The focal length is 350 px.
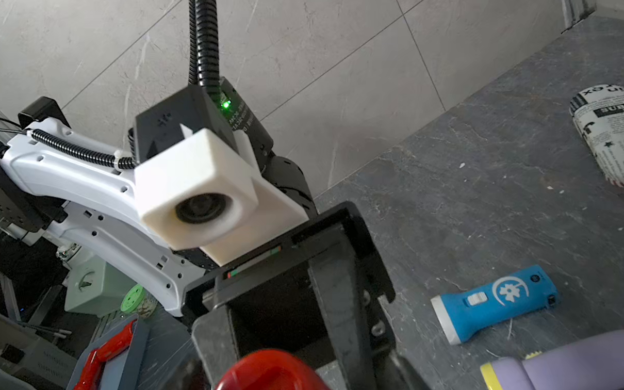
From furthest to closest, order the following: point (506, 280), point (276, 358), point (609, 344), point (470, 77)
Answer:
1. point (470, 77)
2. point (506, 280)
3. point (609, 344)
4. point (276, 358)

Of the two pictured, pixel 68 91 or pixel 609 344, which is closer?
pixel 609 344

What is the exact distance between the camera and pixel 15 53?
1.887 ft

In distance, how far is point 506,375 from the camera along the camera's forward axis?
319mm

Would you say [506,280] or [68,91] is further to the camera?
[68,91]

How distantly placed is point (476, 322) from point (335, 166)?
46.5 centimetres

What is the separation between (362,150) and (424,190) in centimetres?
22.9

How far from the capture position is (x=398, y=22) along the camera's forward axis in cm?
64.2

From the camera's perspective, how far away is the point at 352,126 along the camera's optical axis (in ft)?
2.424

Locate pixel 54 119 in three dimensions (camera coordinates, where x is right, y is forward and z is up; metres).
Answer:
(-0.258, 0.333, 0.071)

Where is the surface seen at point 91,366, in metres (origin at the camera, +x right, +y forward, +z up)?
(-0.458, 0.718, -0.328)

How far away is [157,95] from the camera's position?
0.648 meters

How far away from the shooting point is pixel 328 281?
14.7 centimetres

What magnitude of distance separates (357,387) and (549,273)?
1.175 feet

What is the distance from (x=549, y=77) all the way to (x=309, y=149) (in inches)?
17.50

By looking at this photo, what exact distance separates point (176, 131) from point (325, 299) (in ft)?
0.273

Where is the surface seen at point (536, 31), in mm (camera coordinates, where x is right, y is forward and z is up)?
(440, 685, 303)

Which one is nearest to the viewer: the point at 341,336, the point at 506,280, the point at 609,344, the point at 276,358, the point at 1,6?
the point at 276,358

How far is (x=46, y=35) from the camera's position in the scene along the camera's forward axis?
56.8cm

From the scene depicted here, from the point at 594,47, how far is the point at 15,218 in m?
0.829

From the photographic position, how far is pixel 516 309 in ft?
1.196

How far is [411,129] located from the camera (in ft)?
2.499

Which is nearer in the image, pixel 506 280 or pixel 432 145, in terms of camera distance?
pixel 506 280
